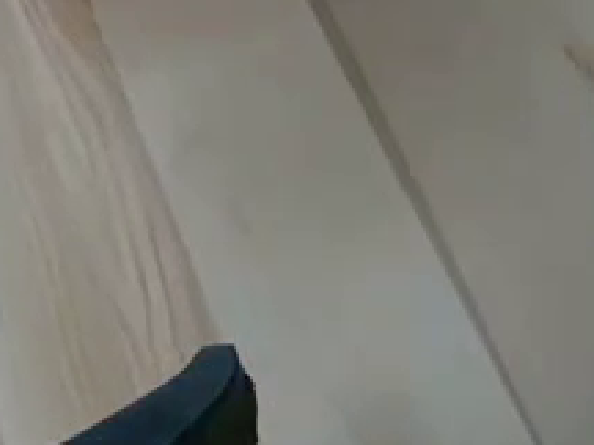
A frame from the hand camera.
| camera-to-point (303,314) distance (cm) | 17.0 |
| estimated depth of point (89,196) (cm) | 18.8 |
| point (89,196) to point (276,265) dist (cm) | 4.2 |
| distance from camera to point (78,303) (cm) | 17.9 |
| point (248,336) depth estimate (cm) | 17.0 |
